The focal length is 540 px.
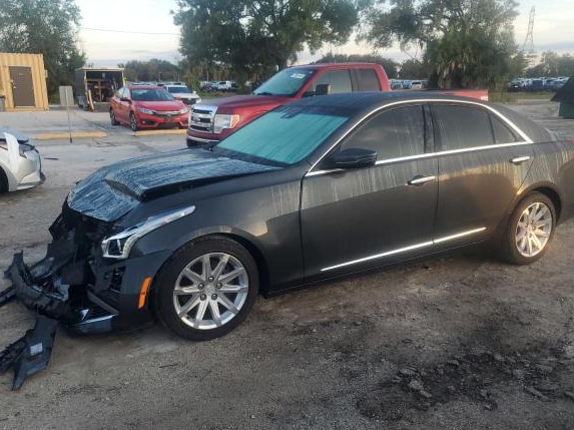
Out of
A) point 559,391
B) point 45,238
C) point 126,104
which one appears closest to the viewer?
point 559,391

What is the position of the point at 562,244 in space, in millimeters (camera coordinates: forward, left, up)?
(5725, -2907, -307)

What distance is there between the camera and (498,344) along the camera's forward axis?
3.65 meters

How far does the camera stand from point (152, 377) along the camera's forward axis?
325 centimetres

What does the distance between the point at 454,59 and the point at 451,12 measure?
15331 millimetres

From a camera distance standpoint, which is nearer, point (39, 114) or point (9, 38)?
point (39, 114)

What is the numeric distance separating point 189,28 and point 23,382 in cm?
4137

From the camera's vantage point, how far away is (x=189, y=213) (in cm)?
345

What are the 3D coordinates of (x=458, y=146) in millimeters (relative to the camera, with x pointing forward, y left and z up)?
(4556, -1442, 573)

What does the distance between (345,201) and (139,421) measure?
2039mm

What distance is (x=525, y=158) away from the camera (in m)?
4.85

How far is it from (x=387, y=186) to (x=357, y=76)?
6.73 meters

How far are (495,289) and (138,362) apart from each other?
2.98 metres

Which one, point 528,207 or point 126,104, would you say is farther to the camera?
point 126,104

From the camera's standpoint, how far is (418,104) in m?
4.45

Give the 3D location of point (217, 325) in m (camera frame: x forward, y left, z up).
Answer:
(3.65, 0.47, -0.75)

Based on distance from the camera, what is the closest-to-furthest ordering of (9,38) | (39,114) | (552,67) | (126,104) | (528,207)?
(528,207), (126,104), (39,114), (9,38), (552,67)

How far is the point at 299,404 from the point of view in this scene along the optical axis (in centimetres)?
298

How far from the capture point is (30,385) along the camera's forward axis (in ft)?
10.3

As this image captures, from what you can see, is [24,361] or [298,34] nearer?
[24,361]

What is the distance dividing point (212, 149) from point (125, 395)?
99.7 inches

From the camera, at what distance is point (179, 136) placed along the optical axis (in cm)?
1678

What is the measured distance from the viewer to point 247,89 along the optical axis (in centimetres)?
4812
